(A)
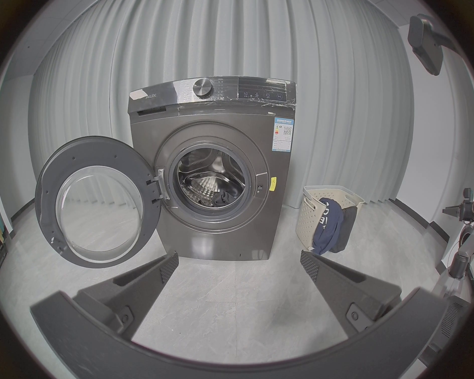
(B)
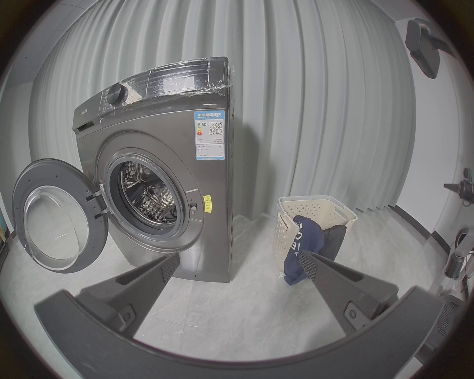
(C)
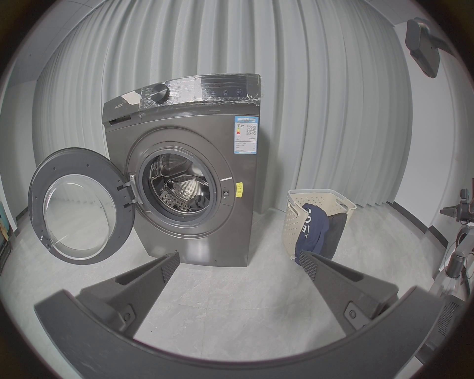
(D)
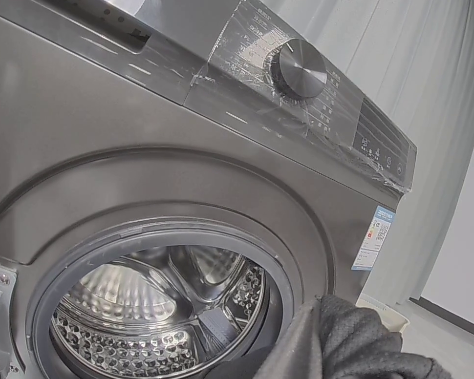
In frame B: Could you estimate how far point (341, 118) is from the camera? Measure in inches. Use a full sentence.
Point (341, 118) has a depth from the camera of 26.7 inches.
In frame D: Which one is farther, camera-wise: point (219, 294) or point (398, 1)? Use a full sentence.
Of point (219, 294) and point (398, 1), the more remote from the camera is point (398, 1).
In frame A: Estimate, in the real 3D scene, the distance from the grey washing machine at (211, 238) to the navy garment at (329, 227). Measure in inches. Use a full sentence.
Taking depth into account, the grey washing machine at (211, 238) and the navy garment at (329, 227) are 22.6 inches apart.
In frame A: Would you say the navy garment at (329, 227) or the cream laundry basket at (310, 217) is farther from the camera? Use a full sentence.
Given the navy garment at (329, 227) and the cream laundry basket at (310, 217), the farther one from the lens is the cream laundry basket.
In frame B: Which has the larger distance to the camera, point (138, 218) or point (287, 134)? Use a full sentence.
Of point (138, 218) and point (287, 134), the camera is farther from point (287, 134).
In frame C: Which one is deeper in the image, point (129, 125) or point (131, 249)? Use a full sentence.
Ranking point (131, 249) and point (129, 125) by depth, the farther comes out as point (131, 249).
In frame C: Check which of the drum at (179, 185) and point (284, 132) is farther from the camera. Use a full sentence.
From the camera's viewpoint, the farther of the drum at (179, 185) and point (284, 132) is point (284, 132).
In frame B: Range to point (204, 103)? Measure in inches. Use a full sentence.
Measured from the camera, point (204, 103) is 9.3 inches away.
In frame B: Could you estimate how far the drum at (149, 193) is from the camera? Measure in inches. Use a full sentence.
From the look of it, the drum at (149, 193) is 26.7 inches from the camera.
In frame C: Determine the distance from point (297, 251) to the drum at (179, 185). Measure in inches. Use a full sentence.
Taking depth into account, point (297, 251) and the drum at (179, 185) are 30.0 inches apart.
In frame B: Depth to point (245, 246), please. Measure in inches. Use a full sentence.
Point (245, 246) sits 30.8 inches from the camera.
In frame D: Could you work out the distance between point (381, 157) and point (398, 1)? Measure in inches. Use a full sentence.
Between point (381, 157) and point (398, 1), the distance is 45.8 inches.
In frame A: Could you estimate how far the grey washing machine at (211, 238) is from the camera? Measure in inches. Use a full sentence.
Measured from the camera, the grey washing machine at (211, 238) is 23.1 inches away.
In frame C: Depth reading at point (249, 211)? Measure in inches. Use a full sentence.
The range from the camera to point (249, 211) is 18.2 inches.
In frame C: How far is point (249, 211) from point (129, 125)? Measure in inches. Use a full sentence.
distance from point (249, 211) to point (129, 125) is roughly 20.7 inches
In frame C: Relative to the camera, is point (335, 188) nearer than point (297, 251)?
no
